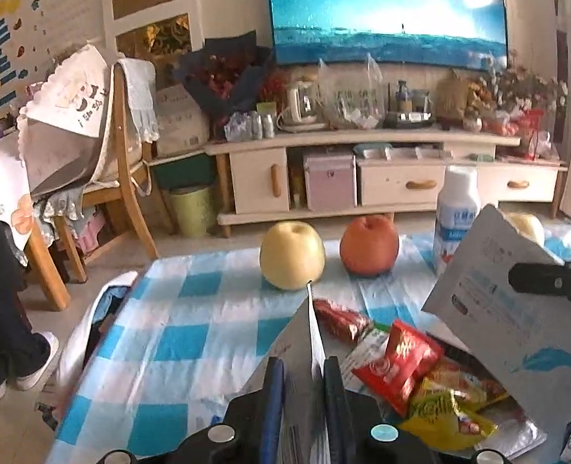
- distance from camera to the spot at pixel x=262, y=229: 160.1 cm
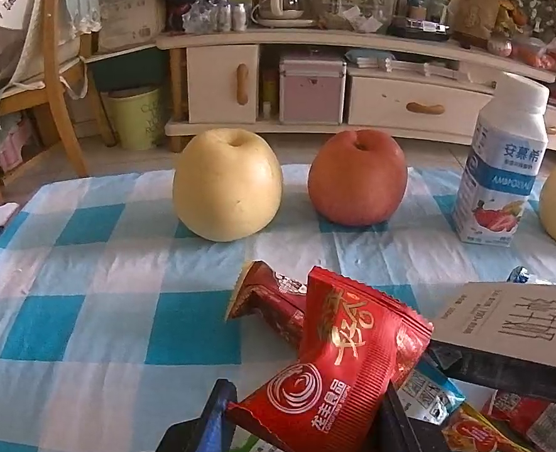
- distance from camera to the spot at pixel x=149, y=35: 123.5 cm
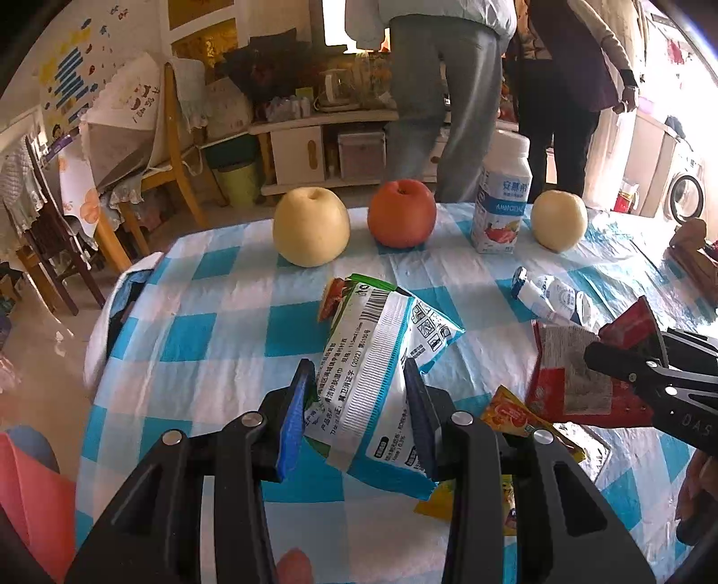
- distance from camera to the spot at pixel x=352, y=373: 10.3 cm
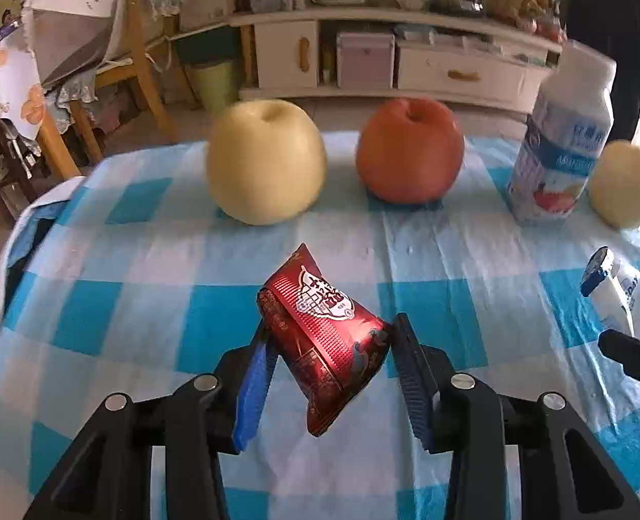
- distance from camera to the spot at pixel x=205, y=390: 7.2 cm
